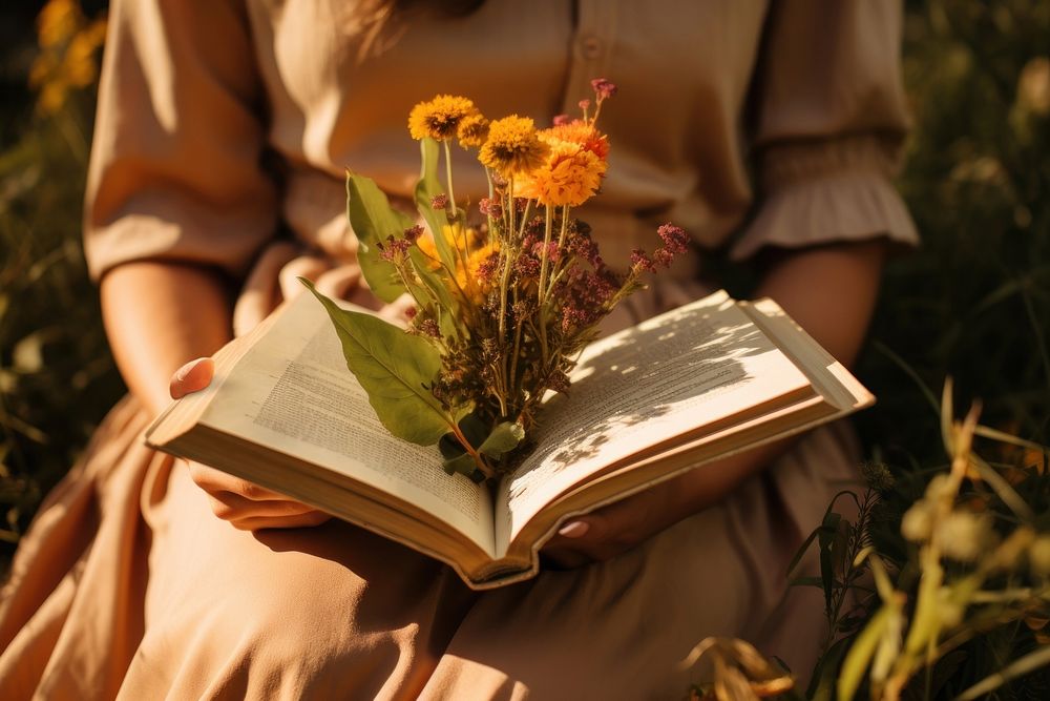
In the real scene, the bouquet of wildflowers at pixel (486, 281) and the ruffled sleeve cuff at pixel (179, 233) are separated by 305 mm, point to point.
The point at (197, 43) and the open book at pixel (576, 434) are 388 mm apart.
Depth comparison of the ruffled sleeve cuff at pixel (179, 233) and the open book: the farther is the ruffled sleeve cuff.
Between the bouquet of wildflowers and the point at (86, 365), the one more in the foreground is the bouquet of wildflowers.
